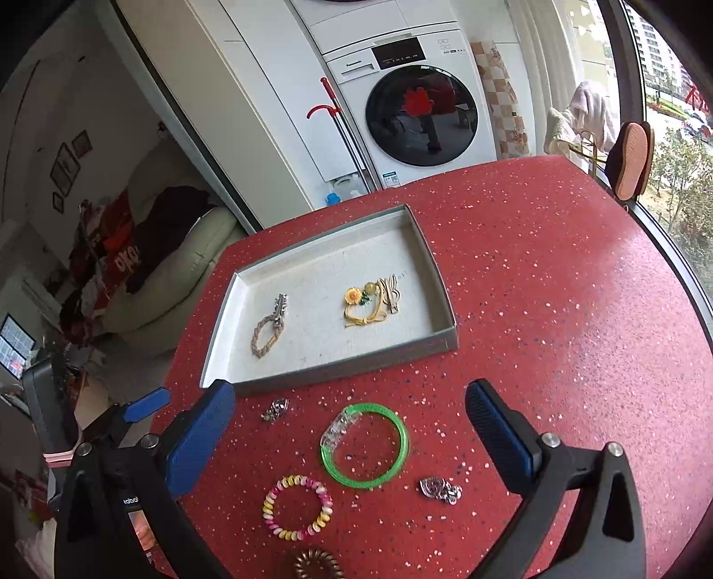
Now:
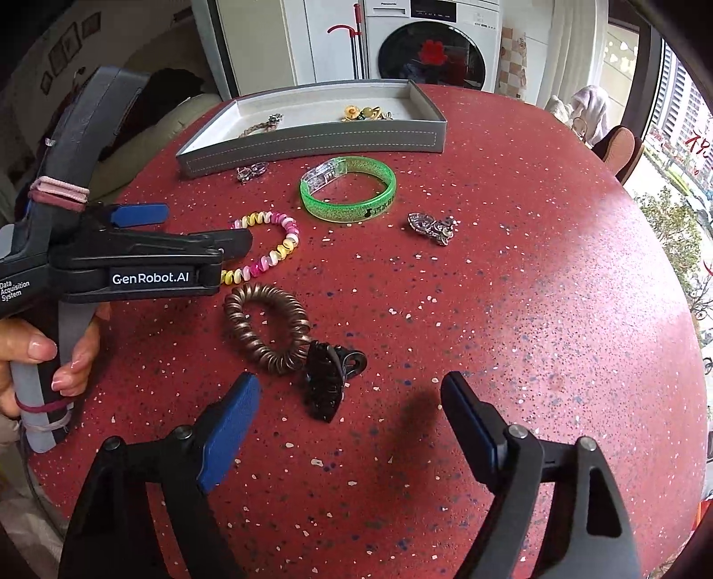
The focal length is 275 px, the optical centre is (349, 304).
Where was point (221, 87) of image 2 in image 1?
[227, 202]
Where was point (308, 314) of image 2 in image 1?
[349, 565]
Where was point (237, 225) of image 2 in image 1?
[280, 486]
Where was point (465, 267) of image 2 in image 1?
[470, 520]
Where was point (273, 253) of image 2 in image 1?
[315, 524]
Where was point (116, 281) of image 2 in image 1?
out of view
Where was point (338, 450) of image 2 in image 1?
out of view
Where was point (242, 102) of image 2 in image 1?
[244, 272]
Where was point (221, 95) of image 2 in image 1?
[230, 209]
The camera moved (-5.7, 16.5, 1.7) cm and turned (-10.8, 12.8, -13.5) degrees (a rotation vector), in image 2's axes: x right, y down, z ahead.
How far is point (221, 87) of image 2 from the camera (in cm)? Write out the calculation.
Match in image 1: (227, 202)
Lens distortion: too large to triangulate
Estimated depth ~ 81.8 cm
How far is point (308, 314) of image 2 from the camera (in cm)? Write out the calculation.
Match in image 1: (349, 565)
Lens distortion: too large to triangulate
Estimated depth ~ 15.4 cm
